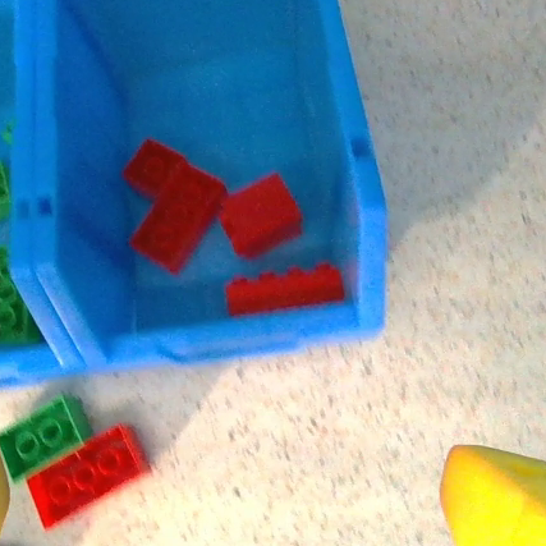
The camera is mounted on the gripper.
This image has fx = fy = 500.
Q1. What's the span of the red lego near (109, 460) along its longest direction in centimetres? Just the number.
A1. 6.8

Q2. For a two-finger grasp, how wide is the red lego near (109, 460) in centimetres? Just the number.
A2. 2.9

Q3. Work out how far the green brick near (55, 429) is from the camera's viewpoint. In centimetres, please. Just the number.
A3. 29.5

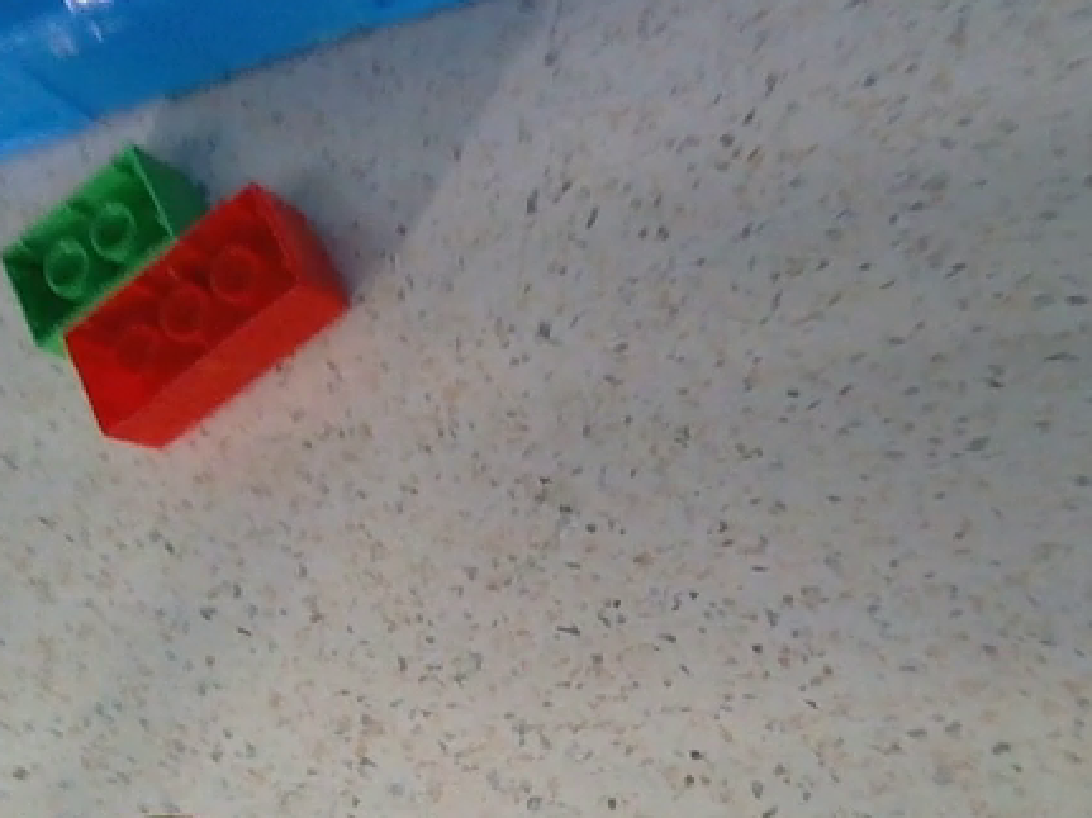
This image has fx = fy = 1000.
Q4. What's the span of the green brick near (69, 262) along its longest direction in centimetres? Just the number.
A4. 5.2

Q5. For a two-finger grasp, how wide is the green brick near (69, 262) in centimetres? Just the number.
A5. 2.5

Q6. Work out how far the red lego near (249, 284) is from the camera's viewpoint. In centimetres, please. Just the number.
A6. 22.9

